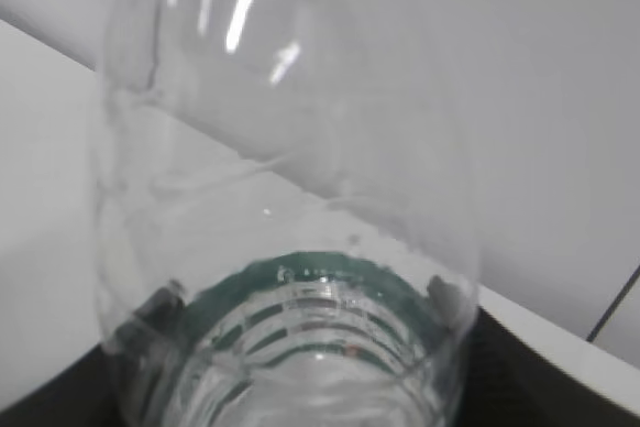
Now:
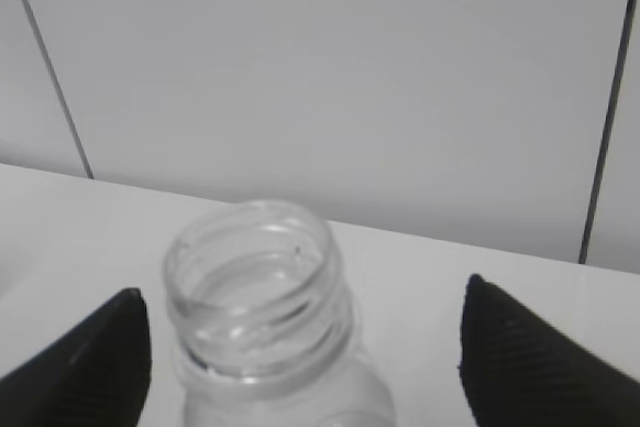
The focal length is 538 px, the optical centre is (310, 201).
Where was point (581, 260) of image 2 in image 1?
[589, 338]
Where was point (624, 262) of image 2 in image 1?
[626, 355]
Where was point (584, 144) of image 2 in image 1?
[634, 240]
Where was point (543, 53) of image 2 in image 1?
[631, 145]
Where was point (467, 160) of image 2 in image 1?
[518, 215]
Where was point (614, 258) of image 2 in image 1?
[619, 348]
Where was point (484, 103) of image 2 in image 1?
[555, 171]
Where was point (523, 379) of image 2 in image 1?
on the gripper
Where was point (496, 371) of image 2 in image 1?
on the gripper
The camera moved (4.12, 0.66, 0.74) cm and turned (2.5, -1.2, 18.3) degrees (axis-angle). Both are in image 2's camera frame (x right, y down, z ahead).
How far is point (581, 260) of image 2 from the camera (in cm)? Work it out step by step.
Same point in image 1: (589, 338)
Lens distortion: small
With the camera's turn undone = (589, 338) rotated by (-2.5, 1.2, -18.3) degrees = (639, 266)
Parallax in x = 639 - 581 = 58 px
Pixels from centre = 639 - 310 = 329 px
Depth = (focal length * move right - pixels from centre * move ahead) / parallax = (538 * 4.12 - 329 * 0.74) / 58 = (2216.56 - 243.46) / 58 = 1973.1 / 58 = 34.0 cm
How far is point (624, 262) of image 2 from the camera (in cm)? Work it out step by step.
Same point in image 1: (626, 355)
Lens distortion: small
With the camera's turn undone = (626, 355) rotated by (-2.5, 1.2, -18.3) degrees = (681, 271)
Parallax in x = 681 - 624 = 57 px
Pixels from centre = 681 - 310 = 371 px
Depth = (focal length * move right - pixels from centre * move ahead) / parallax = (538 * 4.12 - 371 * 0.74) / 57 = (2216.56 - 274.54) / 57 = 1942.02 / 57 = 34.1 cm
